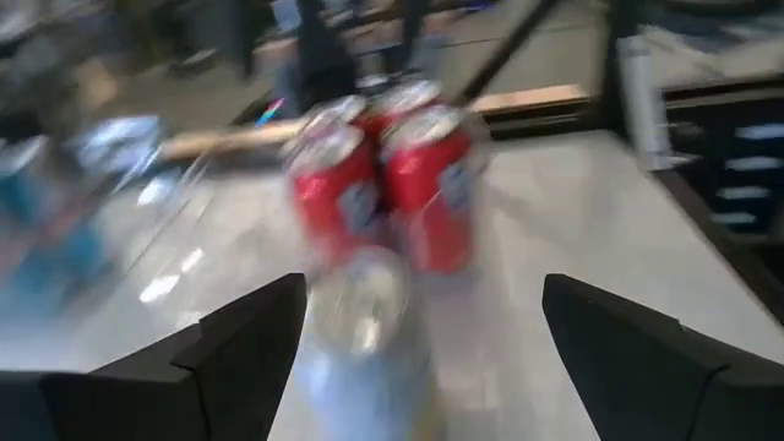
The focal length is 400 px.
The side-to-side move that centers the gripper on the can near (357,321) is 2.6 centimeters to the left.
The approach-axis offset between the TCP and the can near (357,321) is 4.4 centimeters.
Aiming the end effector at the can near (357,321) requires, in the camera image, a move down.
